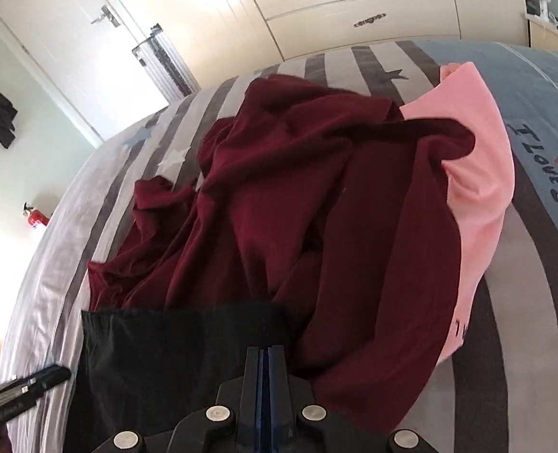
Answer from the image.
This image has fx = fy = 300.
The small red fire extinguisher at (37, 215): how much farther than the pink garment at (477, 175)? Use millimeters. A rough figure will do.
1193 mm
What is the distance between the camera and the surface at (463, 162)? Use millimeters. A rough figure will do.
206 mm
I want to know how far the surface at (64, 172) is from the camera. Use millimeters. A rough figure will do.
1831 mm
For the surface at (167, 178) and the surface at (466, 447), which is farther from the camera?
the surface at (167, 178)
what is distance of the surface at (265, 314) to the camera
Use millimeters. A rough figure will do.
141 mm
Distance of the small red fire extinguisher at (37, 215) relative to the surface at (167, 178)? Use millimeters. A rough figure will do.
1657 mm
